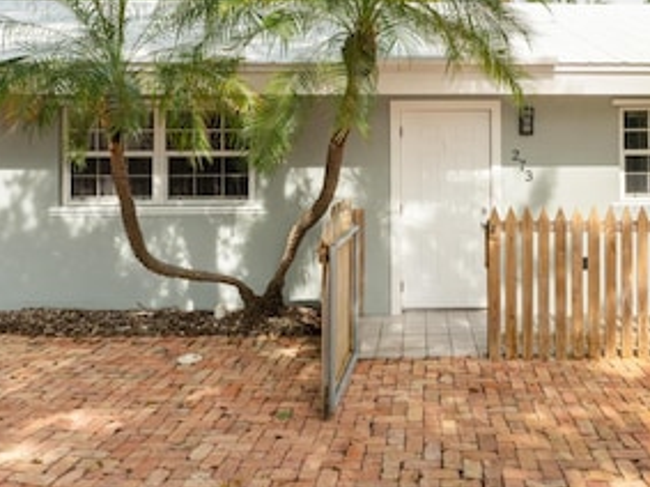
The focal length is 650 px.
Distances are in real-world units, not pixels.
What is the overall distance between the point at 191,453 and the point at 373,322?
3.43m

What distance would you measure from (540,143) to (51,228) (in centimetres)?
606

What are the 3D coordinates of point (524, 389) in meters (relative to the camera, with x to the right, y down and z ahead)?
(1.72, 1.23, 5.51)

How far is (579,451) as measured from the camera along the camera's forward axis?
4.30 meters

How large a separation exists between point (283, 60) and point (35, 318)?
4.28m

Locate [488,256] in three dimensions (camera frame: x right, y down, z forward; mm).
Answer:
(1593, 116, 6177)

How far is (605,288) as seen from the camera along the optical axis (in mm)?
6080

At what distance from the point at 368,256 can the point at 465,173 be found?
5.11 feet

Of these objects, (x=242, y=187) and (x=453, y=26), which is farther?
(x=242, y=187)

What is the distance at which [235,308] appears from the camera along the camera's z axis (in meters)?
8.35

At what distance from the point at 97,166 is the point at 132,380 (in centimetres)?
329

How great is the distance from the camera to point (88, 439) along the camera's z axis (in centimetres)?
514

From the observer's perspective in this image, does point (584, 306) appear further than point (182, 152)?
No

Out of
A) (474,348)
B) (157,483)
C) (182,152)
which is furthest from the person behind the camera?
(182,152)

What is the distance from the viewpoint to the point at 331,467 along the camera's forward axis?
4404 millimetres

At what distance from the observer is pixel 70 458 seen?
4.84 meters

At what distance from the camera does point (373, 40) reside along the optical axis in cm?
584

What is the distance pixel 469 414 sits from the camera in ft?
16.7

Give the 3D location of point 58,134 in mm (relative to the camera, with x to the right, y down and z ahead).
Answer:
(-3135, -1372, 8555)

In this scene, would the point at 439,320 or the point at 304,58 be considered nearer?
the point at 304,58

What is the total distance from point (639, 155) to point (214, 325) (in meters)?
5.51

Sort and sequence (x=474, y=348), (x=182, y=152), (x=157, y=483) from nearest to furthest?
(x=157, y=483)
(x=474, y=348)
(x=182, y=152)

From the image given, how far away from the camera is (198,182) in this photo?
856cm
